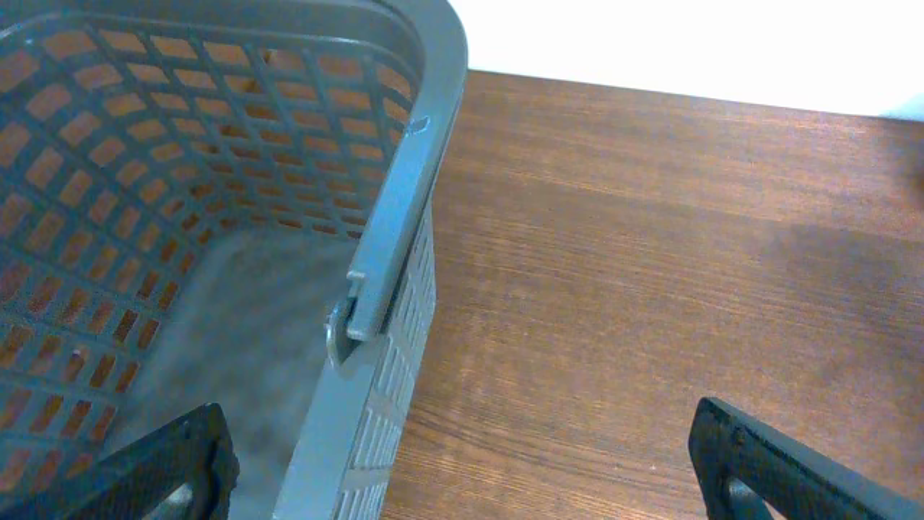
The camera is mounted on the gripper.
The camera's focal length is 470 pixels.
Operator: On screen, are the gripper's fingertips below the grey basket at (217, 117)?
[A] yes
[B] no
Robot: A
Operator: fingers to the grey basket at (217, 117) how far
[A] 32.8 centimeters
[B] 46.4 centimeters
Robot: A
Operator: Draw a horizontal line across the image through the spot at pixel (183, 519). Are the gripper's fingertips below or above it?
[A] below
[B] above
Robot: B
